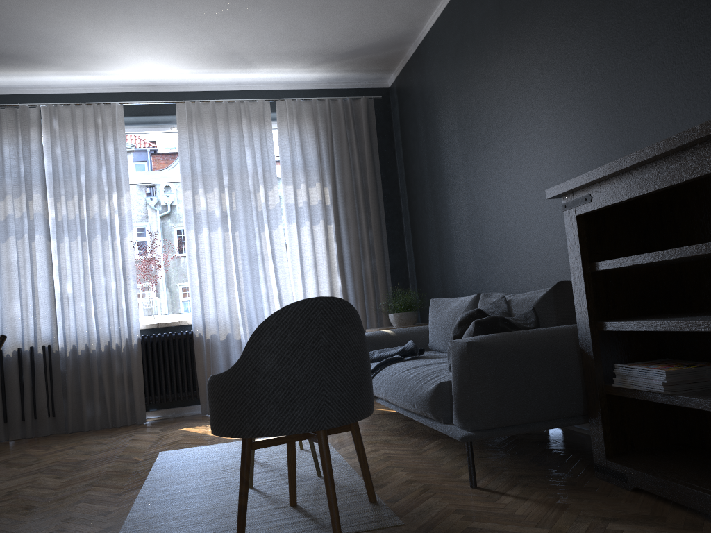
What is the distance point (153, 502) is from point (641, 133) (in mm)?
2653

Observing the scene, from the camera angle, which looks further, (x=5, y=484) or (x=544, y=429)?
(x=5, y=484)

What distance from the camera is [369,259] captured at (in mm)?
5684

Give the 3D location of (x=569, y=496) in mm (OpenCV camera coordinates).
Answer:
(778, 803, 2245)

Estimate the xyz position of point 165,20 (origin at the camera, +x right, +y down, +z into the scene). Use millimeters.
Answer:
(-1379, -1859, 4471)

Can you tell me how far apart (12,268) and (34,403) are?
44.8 inches

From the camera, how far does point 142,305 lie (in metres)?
5.44

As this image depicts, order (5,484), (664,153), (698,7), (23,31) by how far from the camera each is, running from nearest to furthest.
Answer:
1. (664,153)
2. (698,7)
3. (5,484)
4. (23,31)

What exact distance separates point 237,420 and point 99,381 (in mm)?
3536

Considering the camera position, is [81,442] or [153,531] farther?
[81,442]

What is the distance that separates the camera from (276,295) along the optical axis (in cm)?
552

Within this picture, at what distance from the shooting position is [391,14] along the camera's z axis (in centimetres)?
473

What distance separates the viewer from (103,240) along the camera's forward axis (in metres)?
5.22

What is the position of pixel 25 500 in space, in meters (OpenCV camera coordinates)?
(-1.60, 1.09, 2.99)

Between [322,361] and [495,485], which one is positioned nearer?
[322,361]

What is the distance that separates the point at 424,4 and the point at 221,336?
316 centimetres

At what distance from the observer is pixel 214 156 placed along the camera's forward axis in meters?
5.52

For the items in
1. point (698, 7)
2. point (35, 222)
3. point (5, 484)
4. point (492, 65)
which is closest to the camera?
point (698, 7)

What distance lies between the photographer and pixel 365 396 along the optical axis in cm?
226

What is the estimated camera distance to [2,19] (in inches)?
167

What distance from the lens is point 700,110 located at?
91.1 inches

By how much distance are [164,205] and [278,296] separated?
1.41 m

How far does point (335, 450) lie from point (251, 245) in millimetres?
2554
